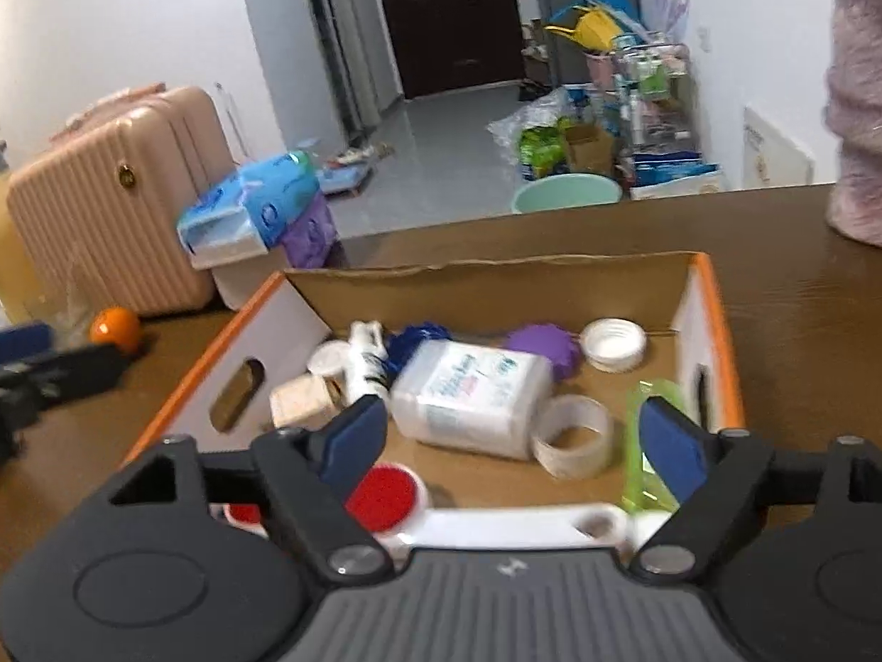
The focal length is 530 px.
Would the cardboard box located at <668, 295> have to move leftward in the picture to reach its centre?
yes
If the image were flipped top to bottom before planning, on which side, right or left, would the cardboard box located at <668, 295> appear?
right
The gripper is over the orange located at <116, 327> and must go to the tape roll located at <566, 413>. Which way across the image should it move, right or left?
right
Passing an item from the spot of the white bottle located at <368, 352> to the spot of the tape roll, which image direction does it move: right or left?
right
